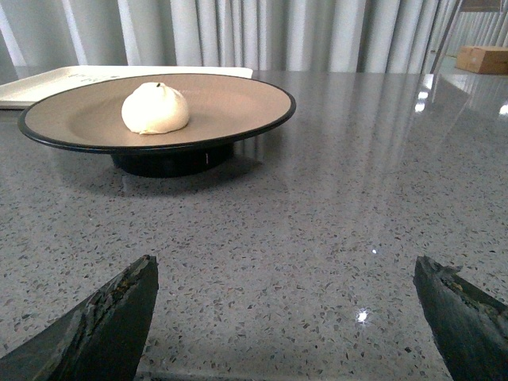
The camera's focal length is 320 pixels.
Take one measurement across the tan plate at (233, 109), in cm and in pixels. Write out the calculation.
True size ≈ 21.4 cm
Edge pixels: (19, 121), (295, 105)
Size in the image = √((295 - 19)² + (121 - 105)²) = 276 px
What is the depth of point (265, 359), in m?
0.127
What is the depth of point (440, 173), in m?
0.270
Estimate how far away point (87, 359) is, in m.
0.065
